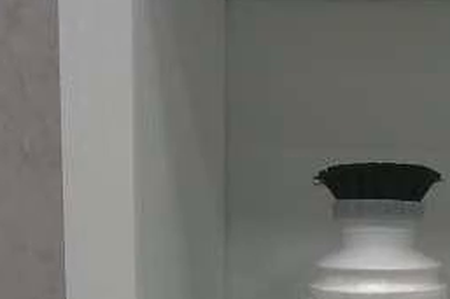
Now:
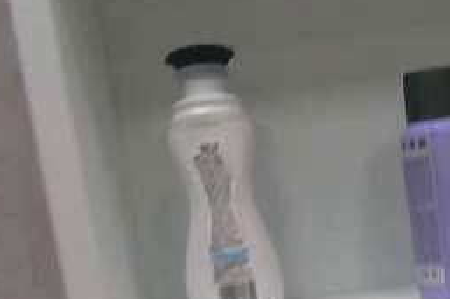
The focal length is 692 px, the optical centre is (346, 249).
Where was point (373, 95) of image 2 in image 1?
out of view
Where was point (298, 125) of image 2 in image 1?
out of view
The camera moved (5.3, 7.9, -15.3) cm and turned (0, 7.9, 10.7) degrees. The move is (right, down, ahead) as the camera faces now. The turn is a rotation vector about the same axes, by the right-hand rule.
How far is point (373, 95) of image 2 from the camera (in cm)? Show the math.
Same point in image 1: out of view, so can't triangulate
Depth by eye ≈ 41.0 cm
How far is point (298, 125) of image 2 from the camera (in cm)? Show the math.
Same point in image 1: out of view, so can't triangulate
Depth by eye ≈ 40.6 cm
